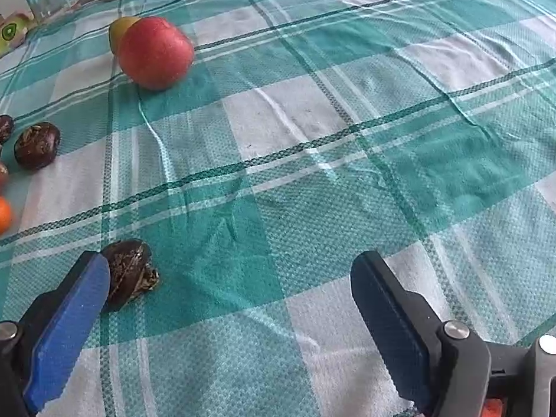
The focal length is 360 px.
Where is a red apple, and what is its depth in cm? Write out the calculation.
Position in the image: (155, 55)
Edge pixels: (135, 82), (174, 26)
Size in pixels = √((174 - 135)² + (82 - 26)²) = 68 px
Physical size ≈ 5.8 cm
Distance from the camera = focal length · physical size / size in pixels = 360 · 5.8 / 68 = 30.7 cm
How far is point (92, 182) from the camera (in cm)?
25.7
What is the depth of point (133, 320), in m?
0.176
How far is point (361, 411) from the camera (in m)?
0.120
